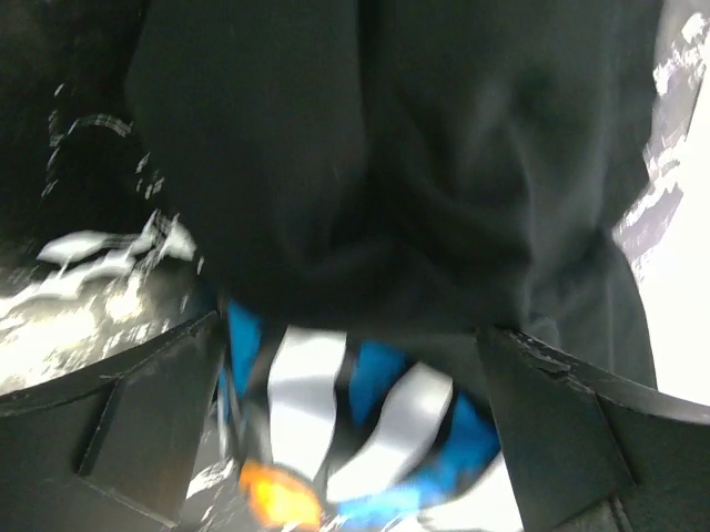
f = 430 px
how far away is the black cloth at (388, 166) from the spot at (428, 470)
[millimetres] Roughly is fine.
104 mm
how far away is the spot at (265, 151) from the spot at (117, 231)
[millimetres] Roughly is fine.
62 mm
how far away is the spot at (95, 406) from the spot at (198, 378)
[millimetres] Roughly is fine.
51 mm
